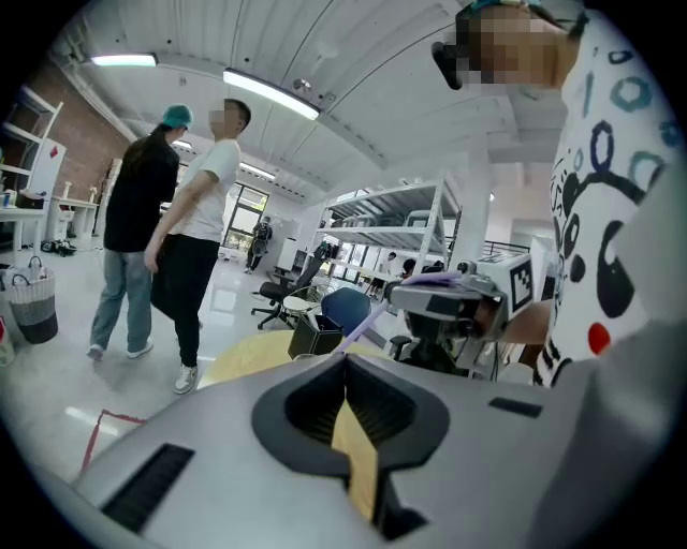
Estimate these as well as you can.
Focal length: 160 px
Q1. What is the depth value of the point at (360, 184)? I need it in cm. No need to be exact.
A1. 311 cm

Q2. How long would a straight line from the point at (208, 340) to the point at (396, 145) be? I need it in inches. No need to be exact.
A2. 137 in

